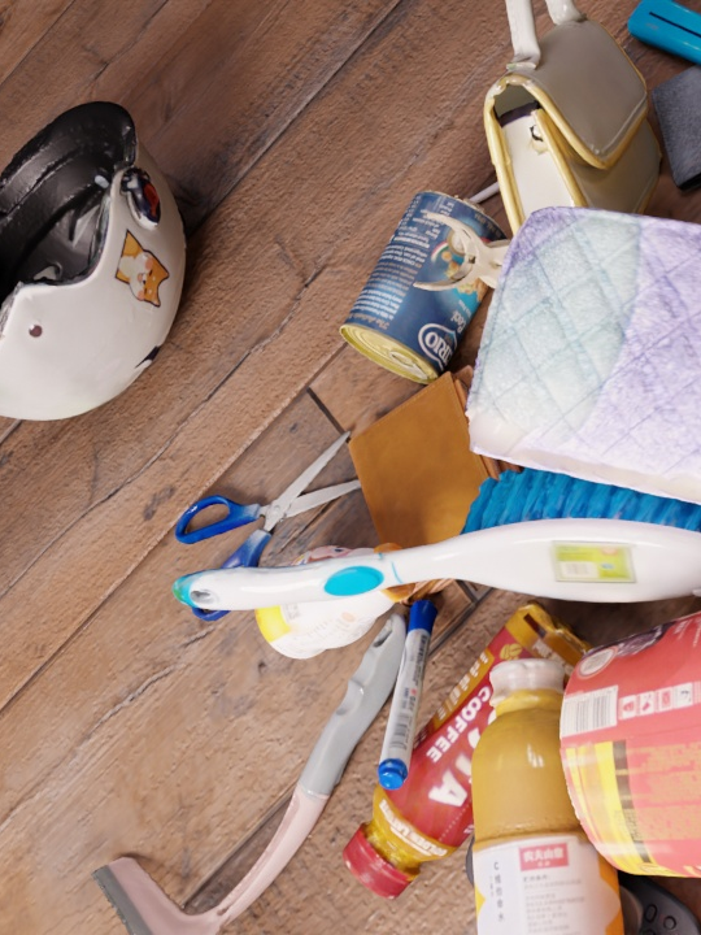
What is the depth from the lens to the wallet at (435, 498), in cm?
75.6
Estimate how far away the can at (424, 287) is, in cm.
80.6
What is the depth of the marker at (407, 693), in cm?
67.2
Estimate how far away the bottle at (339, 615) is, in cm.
73.4
